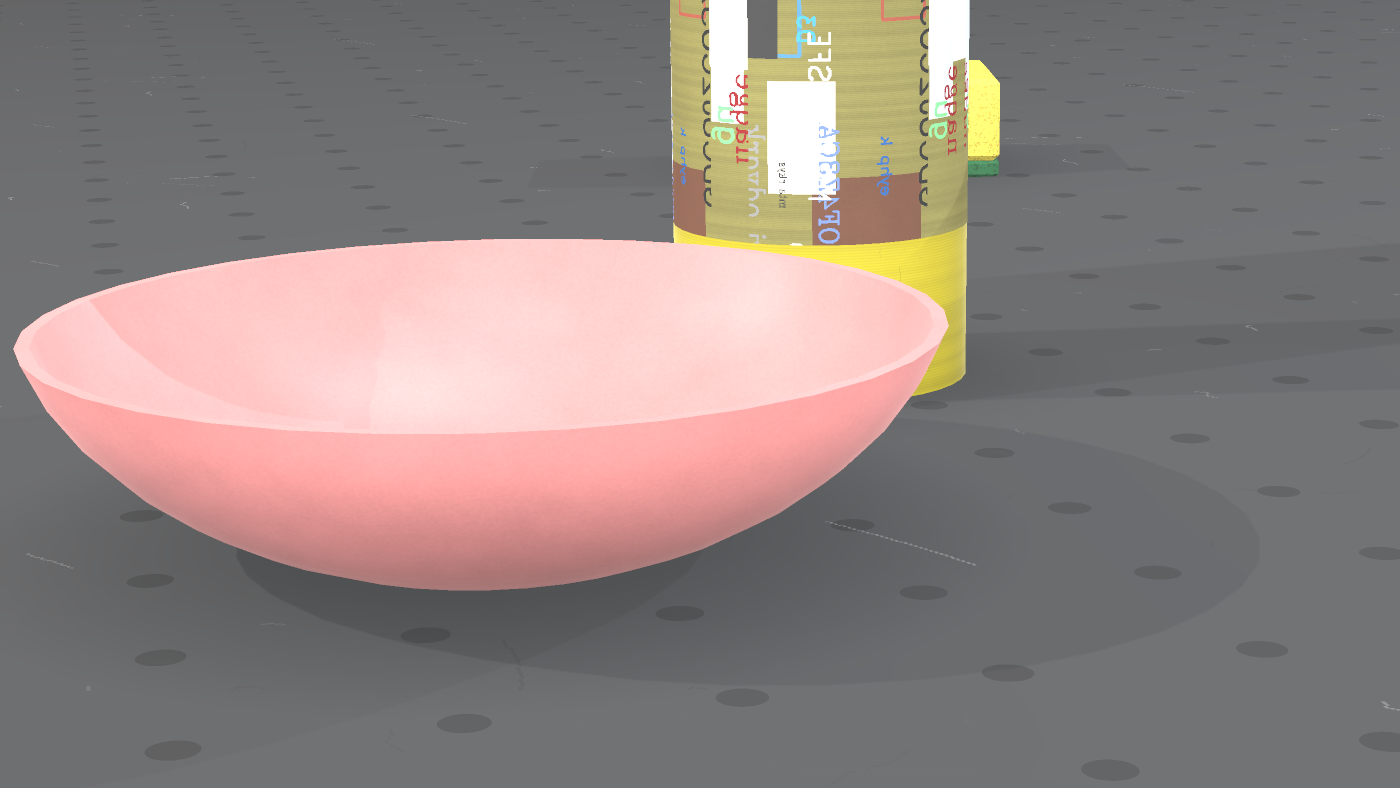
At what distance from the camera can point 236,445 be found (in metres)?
0.481

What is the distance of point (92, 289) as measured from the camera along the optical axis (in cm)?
83.3

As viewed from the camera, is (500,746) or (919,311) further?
(919,311)

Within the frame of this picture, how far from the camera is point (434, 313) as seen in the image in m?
0.645

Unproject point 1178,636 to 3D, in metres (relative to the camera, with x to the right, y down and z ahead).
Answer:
(0.088, 0.044, 0.499)

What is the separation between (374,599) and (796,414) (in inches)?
3.70

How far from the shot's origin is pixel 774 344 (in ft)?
2.030

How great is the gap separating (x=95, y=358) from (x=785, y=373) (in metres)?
0.151

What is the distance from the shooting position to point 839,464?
528mm

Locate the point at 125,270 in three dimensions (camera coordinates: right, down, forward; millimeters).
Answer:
(-182, -39, 863)

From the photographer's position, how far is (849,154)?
0.663 meters

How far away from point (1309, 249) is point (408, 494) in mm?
468

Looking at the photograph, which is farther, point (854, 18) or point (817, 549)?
point (854, 18)

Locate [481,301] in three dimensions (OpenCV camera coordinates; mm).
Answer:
(-52, -22, 647)

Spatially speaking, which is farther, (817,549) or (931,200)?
(931,200)

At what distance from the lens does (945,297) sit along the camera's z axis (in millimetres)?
687

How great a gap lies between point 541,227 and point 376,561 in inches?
17.15

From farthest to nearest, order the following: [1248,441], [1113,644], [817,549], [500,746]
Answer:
[1248,441] → [817,549] → [1113,644] → [500,746]

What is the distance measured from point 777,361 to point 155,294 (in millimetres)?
140

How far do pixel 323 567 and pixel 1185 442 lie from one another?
22.2 cm

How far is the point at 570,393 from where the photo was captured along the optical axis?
633mm

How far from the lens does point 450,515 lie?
1.588 ft

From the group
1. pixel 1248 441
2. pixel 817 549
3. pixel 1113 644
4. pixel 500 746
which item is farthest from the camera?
pixel 1248 441
